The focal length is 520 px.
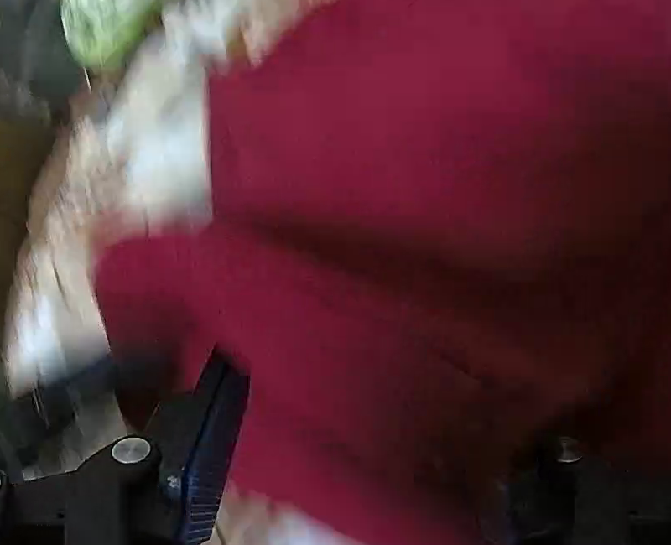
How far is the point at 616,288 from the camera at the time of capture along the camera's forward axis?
129 millimetres

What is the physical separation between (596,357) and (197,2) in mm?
467

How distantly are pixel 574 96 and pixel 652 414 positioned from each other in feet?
0.32

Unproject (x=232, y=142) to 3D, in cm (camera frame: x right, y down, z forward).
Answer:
(-5.0, -6.2, 24.1)

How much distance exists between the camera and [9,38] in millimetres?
832

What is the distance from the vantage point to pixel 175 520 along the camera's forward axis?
72mm

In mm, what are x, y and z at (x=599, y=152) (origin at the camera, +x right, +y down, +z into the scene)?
(77, -34, 134)

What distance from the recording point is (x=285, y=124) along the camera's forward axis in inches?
8.56

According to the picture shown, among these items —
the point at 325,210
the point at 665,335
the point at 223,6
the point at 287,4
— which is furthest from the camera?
the point at 223,6

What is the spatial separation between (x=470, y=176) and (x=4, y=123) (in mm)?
1058

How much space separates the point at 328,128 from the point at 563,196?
0.10m

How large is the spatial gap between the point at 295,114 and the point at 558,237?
125 mm

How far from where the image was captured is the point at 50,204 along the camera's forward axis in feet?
2.11

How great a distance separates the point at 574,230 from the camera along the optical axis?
0.14 metres

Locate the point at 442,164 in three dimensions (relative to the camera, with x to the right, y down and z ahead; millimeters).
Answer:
(35, -35, 165)

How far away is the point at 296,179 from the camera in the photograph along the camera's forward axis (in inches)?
8.17

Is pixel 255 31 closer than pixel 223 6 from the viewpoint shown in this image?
Yes

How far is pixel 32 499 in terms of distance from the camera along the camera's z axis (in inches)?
2.83

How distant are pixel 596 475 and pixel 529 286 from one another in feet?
0.26

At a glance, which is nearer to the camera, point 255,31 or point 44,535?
point 44,535

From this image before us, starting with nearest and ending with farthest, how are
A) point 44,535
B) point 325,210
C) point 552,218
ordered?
point 44,535
point 552,218
point 325,210

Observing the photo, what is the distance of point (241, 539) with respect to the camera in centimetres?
20.4

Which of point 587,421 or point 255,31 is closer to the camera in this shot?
point 587,421
